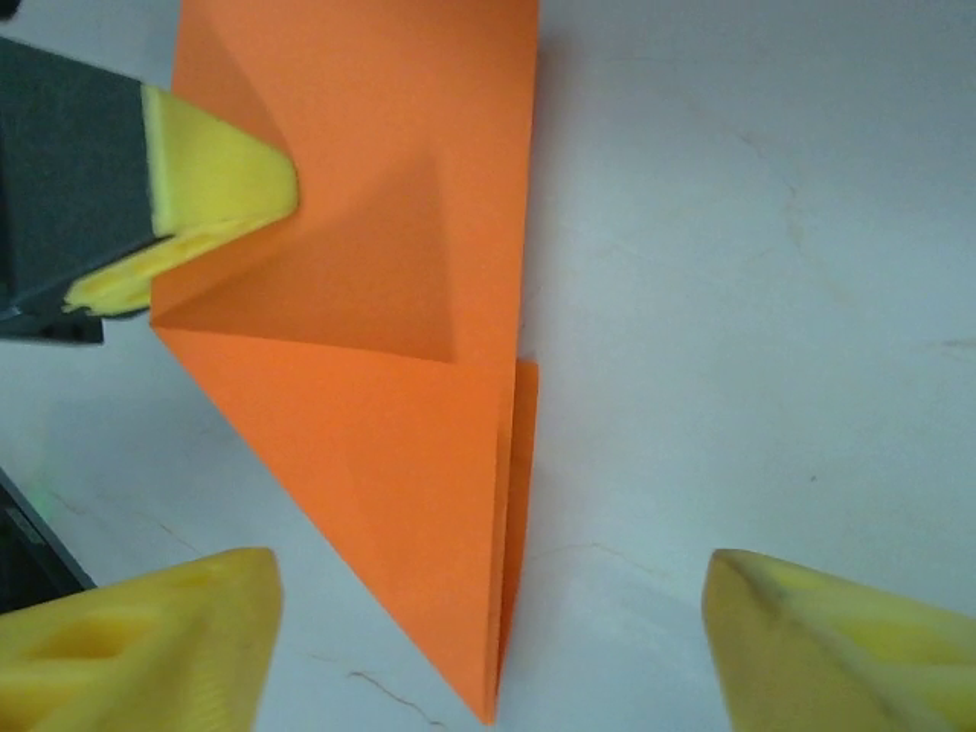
Q1. Which way, up or down in its own camera frame, should the end effector shift to point directly at the layered orange paper near [351, 331]?
A1. up

Q2. Is the layered orange paper near [351, 331] right of the gripper or left of it?
A2. left

Q3. Suppose you drive the end effector forward by 5.3 centimetres. Would you still come up short of the layered orange paper near [351, 331]? Return a boolean.
A3. true

